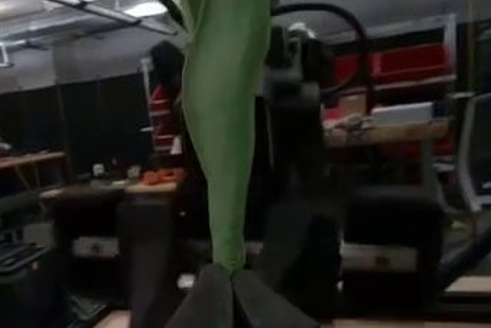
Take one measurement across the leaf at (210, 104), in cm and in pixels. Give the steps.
Actual size ≈ 1.7 cm
Opposite edges: (182, 101), (253, 109)
Size in the image = √((253 - 182)² + (109 - 101)²) = 71 px
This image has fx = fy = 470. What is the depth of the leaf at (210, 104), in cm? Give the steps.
Depth = focal length · actual size / size in the image = 470 · 1.7 / 71 = 11.3 cm
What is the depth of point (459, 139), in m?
2.874
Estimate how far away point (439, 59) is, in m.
3.773
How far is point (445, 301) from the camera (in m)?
0.697
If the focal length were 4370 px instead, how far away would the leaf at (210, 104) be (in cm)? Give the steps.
Depth = focal length · actual size / size in the image = 4370 · 1.7 / 71 = 104.6 cm
